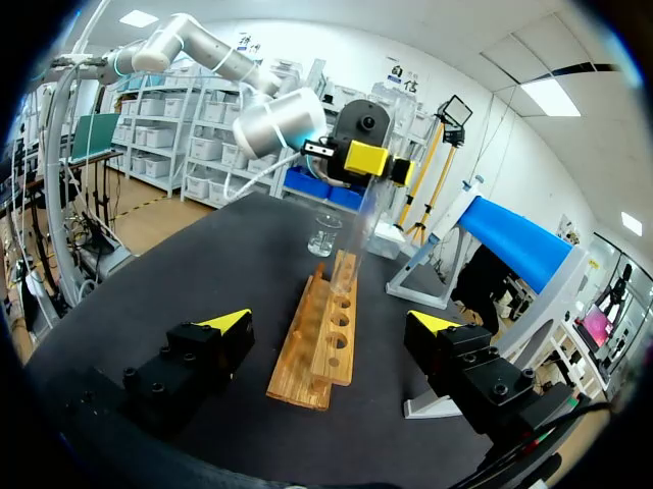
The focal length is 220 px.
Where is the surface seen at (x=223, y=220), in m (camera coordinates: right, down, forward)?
(-0.275, -0.047, 0.505)

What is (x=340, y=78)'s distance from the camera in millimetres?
1919

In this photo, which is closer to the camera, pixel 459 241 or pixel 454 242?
pixel 459 241

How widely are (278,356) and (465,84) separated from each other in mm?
3057

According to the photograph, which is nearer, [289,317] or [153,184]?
[289,317]

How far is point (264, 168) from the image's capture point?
1.95m

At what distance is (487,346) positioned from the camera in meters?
0.06

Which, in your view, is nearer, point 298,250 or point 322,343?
point 322,343

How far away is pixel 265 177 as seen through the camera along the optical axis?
1940 millimetres

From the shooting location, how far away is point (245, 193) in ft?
6.71

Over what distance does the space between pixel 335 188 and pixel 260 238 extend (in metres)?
1.43

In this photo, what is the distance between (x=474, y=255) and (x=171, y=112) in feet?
11.17

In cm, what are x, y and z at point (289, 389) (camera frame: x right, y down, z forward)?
(-4.4, 16.1, 18.6)

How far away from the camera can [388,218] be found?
208.6cm

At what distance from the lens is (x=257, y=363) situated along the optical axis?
0.22 meters

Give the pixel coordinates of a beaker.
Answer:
[324, 233]

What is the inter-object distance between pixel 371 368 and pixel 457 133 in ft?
6.94

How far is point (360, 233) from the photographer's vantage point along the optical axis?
20.2 centimetres
